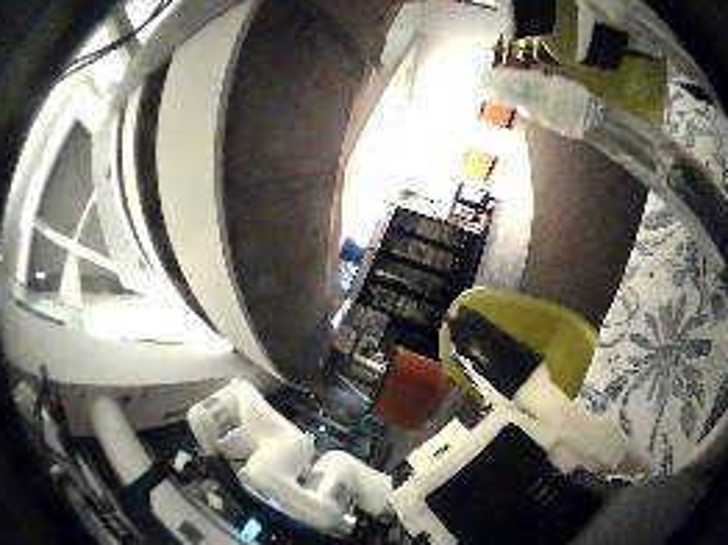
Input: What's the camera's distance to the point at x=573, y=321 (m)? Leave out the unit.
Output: 0.416
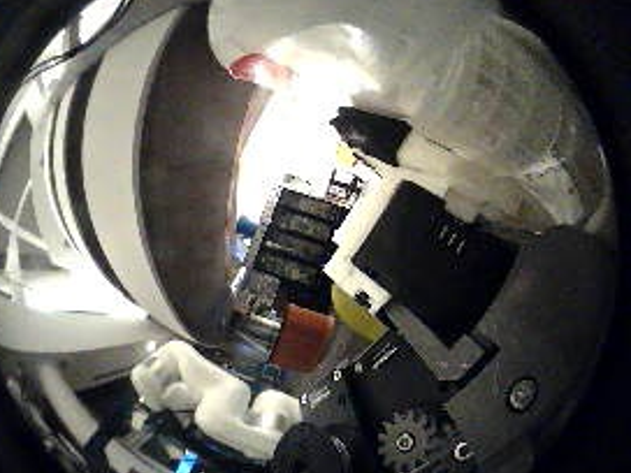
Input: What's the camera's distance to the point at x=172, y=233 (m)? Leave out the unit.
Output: 1.435
